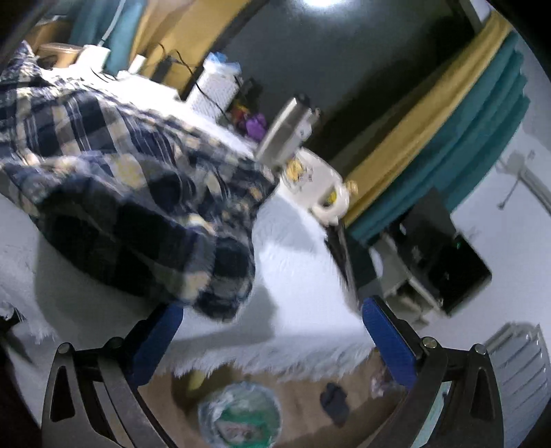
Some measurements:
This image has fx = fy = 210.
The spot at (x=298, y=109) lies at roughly 355 millimeters from the camera.
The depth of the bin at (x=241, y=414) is 467 millimeters.
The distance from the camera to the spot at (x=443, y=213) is 1031 millimeters.
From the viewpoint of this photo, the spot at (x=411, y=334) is 67 millimeters away.
